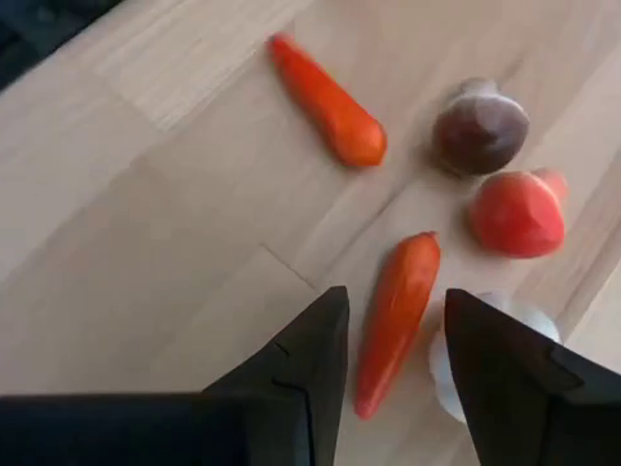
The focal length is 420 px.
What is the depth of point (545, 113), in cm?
15.0
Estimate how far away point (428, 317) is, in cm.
12.9
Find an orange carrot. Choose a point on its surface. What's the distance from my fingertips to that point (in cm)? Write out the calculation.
Where the fingertips would meet: at (401, 307), depth ≈ 10.9 cm
Orange carrot: at (352, 131), depth ≈ 13.1 cm
Forward = object depth - fingertip depth = 13.1 - 10.9 = 2.2 cm
Right of the fingertips ≈ -1.3 cm
Down from the fingertips ≈ -5.1 cm
Total distance = √(forward² + right² + down²) = √(2.2² + (-1.3)² + (-5.1)²) = 5.7 cm
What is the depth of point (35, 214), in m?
0.121
